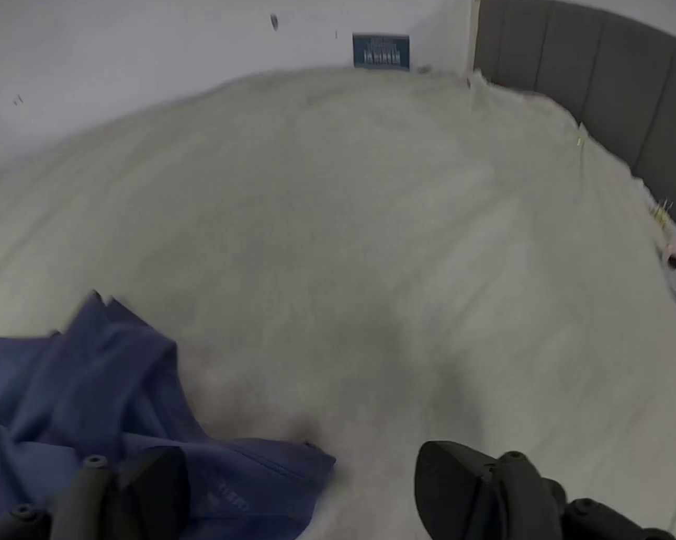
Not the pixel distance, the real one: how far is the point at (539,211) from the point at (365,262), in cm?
It comes to 19.4 cm.
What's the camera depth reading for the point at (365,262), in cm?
I'd estimate 20.7 cm.
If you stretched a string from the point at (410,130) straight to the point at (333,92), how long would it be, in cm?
My estimate is 22.9 cm.
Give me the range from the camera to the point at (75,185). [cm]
Its depth is about 33.2 cm.
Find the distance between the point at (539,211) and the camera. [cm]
Maybe 25.1 cm.
